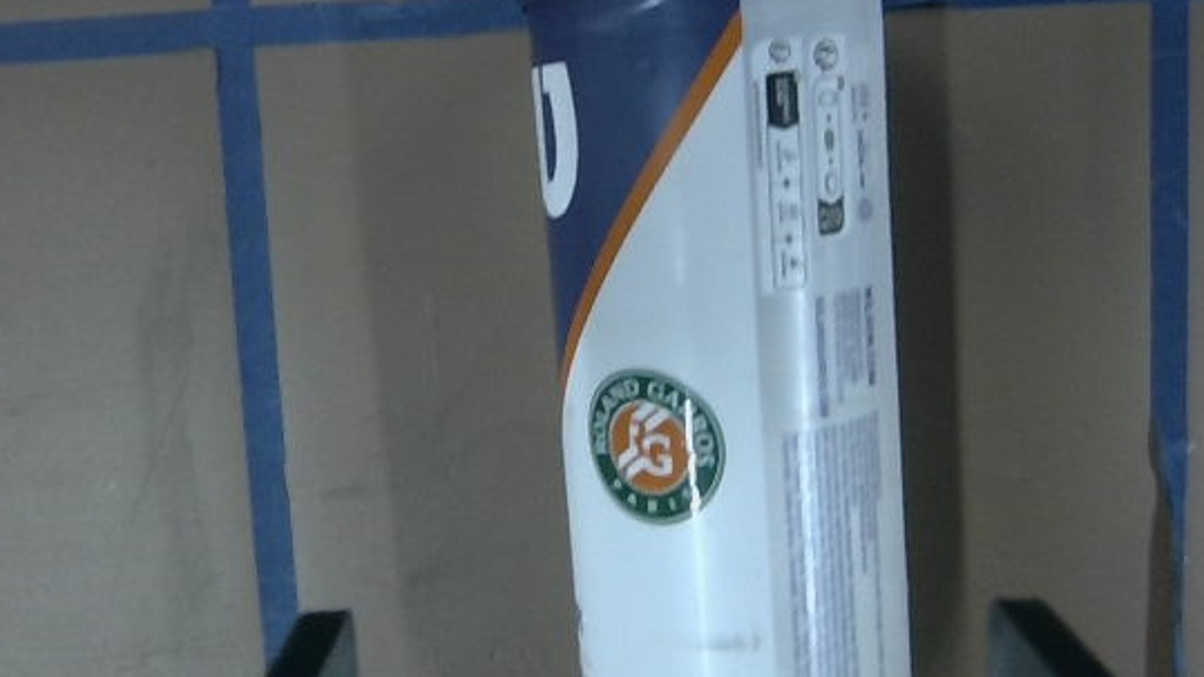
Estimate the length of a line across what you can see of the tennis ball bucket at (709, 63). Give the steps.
True size ≈ 6.7 cm
Opposite edges: (562, 357), (894, 345)
Size in the image = √((894 - 562)² + (357 - 345)²) = 332 px
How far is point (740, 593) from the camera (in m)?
0.199
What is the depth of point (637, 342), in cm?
19.9
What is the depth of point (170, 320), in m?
0.262
